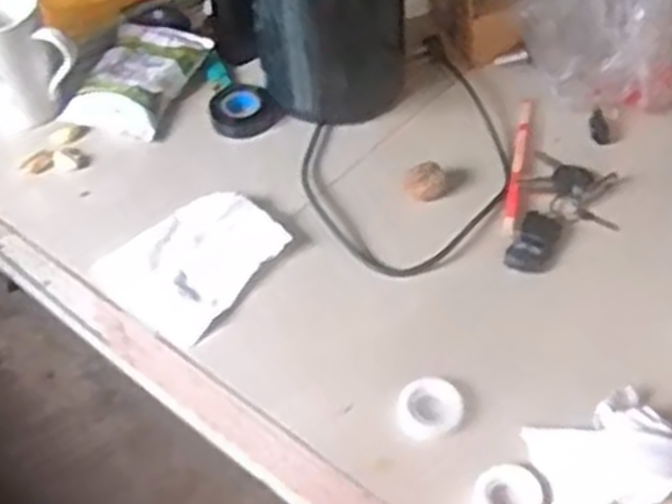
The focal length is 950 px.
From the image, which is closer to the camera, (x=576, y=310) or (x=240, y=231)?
(x=576, y=310)

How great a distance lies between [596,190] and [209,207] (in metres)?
0.353

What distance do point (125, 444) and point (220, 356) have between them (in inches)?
19.57

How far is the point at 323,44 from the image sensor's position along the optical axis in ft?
2.796

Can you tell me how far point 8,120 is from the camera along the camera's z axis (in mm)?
958

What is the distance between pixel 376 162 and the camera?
2.986 ft

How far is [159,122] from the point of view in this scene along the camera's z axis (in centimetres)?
97.0

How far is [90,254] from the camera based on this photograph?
2.858 feet

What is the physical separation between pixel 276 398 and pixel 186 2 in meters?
0.524

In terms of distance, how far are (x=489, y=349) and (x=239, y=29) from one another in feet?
1.620

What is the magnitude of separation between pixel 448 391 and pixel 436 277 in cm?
11.5

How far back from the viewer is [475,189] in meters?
0.874

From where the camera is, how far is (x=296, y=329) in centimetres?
78.6

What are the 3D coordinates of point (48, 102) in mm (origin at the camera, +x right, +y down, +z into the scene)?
(-283, -149, 970)

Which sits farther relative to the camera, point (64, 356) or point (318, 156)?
point (64, 356)

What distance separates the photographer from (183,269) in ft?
2.758

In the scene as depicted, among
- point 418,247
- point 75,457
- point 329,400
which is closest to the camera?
point 329,400

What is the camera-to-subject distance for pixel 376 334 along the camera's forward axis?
30.52 inches

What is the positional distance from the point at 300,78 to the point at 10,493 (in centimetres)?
65.5

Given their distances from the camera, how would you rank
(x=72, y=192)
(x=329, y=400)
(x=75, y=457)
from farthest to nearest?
(x=75, y=457), (x=72, y=192), (x=329, y=400)

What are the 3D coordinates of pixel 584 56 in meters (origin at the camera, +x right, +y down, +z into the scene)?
(0.245, -0.193, 0.913)

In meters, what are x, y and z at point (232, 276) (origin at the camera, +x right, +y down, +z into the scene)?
(-0.087, 0.020, 0.829)

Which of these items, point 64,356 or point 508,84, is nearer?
point 508,84
